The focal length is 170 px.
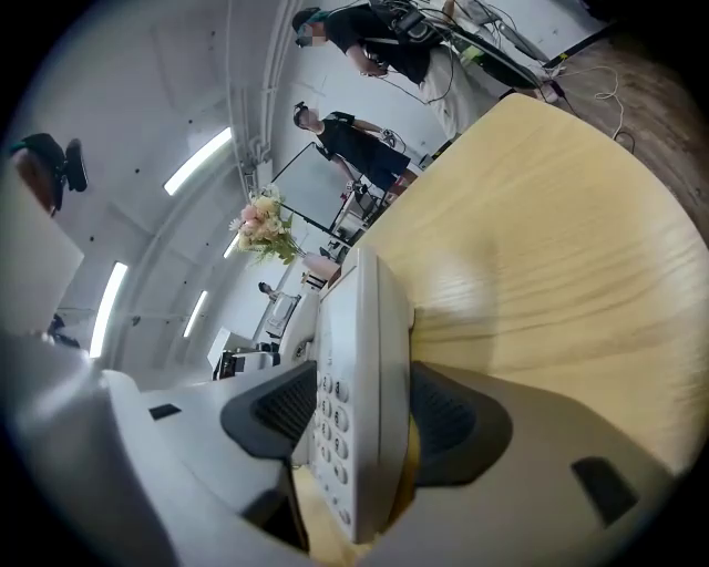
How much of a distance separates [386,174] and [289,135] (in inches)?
112.95

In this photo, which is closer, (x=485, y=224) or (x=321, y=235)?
(x=485, y=224)

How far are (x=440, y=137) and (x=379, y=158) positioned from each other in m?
1.58

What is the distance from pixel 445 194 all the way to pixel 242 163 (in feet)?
13.30

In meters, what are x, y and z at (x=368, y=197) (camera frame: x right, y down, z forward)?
(0.209, -1.693, 3.149)

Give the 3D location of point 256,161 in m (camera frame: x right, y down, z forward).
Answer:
(-2.229, -2.663, 2.886)

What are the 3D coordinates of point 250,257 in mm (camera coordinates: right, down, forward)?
(-3562, -821, 5014)

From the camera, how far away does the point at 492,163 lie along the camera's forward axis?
4.85 inches

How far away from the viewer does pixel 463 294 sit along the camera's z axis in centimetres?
11.5

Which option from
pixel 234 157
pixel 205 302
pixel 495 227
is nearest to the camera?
pixel 495 227

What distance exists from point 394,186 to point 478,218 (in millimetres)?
1739

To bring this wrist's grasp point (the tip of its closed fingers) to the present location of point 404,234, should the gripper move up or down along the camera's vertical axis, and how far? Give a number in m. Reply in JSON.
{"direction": "up", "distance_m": 0.128}

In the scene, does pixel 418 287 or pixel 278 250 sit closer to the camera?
pixel 418 287

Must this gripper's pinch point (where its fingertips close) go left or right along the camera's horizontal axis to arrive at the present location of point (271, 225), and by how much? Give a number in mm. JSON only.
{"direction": "left", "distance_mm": 184}

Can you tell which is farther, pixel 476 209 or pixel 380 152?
pixel 380 152

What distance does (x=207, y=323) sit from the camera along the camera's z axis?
422.1 cm

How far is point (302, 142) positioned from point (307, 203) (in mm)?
2255

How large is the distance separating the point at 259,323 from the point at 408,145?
6.08 m

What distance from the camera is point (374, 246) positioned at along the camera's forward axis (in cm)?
36.1

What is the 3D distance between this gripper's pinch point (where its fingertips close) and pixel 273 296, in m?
3.48

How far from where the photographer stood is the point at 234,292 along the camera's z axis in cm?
470.1

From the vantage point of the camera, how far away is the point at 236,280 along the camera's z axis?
4763 millimetres

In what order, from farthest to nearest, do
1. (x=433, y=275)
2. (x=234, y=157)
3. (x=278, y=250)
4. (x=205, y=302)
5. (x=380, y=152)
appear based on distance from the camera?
(x=205, y=302), (x=234, y=157), (x=380, y=152), (x=278, y=250), (x=433, y=275)

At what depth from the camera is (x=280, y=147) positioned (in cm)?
301.8

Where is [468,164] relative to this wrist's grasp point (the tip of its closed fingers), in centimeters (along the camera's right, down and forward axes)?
(14.5, -20.1, 5.6)

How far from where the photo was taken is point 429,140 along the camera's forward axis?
6.666ft

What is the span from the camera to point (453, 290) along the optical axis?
125 millimetres
